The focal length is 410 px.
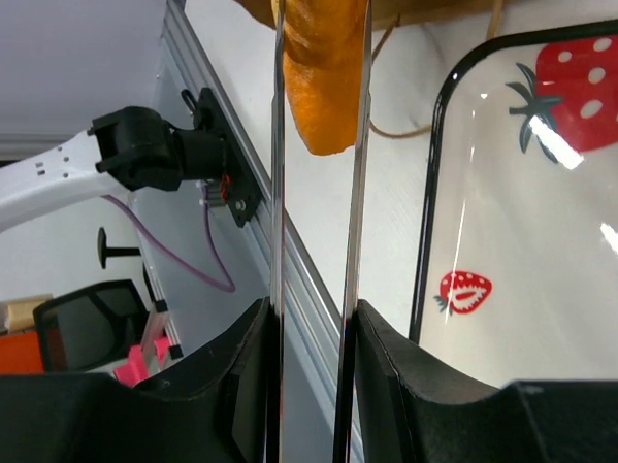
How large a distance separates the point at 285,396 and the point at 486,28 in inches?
17.37

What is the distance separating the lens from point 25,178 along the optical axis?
0.438 metres

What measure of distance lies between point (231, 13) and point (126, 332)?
5.932 ft

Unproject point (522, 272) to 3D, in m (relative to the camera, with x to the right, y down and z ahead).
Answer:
(0.129, 0.025, 0.240)

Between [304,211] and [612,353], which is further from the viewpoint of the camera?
[304,211]

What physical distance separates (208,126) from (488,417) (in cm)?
57.3

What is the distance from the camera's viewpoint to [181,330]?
2.716 feet

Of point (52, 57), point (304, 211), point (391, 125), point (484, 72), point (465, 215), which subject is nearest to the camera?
point (484, 72)

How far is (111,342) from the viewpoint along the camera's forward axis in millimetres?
1898

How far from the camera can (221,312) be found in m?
0.636

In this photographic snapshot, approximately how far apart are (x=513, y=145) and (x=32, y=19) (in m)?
0.660

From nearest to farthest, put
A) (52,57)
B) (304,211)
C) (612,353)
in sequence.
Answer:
(612,353) < (304,211) < (52,57)

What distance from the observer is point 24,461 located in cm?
2.9

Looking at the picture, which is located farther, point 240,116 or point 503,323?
point 240,116

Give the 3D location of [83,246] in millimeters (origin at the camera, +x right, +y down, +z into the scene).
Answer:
(-1213, 84, 2186)

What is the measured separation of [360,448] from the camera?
9.7 cm

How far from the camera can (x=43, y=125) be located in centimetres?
71.4

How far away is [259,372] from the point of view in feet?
0.264

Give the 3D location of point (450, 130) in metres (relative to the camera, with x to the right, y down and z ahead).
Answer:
(0.091, -0.065, 0.259)

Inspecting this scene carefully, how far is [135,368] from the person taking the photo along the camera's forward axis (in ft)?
3.355

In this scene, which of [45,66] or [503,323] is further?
[45,66]

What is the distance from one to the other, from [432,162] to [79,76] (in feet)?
2.120

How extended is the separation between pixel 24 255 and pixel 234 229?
6.666 ft
